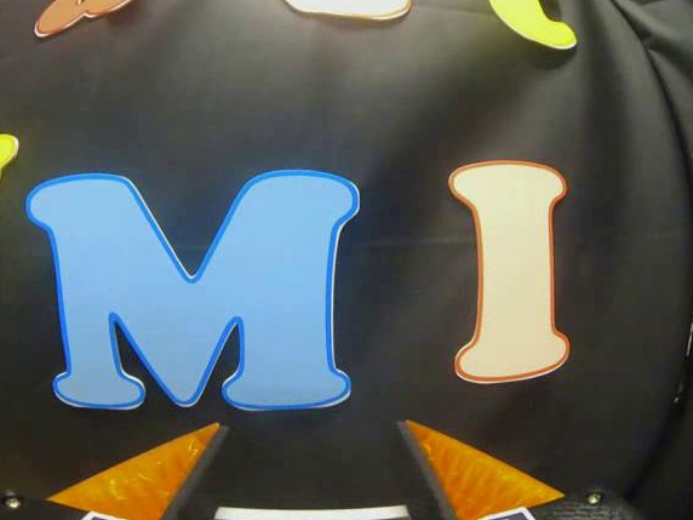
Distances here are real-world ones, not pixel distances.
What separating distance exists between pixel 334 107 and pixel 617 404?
0.615m

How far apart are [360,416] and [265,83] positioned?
433 mm

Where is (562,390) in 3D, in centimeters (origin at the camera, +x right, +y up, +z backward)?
(29.5, -19.6, -43.7)

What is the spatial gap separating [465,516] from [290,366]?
31.9 cm

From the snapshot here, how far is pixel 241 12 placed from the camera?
0.390m

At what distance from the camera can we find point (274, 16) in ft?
1.298

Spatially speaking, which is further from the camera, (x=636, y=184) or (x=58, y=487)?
(x=636, y=184)

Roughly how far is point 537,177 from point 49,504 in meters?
0.523

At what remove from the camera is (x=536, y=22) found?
45.6 cm

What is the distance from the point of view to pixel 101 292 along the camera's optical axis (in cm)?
34.9

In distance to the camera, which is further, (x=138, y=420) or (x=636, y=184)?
(x=636, y=184)

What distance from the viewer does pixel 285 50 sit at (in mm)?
395

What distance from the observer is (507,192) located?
16.68 inches

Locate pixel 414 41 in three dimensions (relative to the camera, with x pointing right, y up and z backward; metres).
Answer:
(0.094, 0.315, -0.419)

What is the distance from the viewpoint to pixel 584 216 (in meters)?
0.443

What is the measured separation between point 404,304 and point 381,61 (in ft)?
1.064

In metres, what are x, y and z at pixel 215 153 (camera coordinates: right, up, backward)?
(-0.136, 0.128, -0.378)

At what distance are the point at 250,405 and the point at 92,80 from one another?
48.1cm

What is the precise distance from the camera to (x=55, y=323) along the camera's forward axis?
0.344 metres

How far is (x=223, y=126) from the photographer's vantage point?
38.0 cm
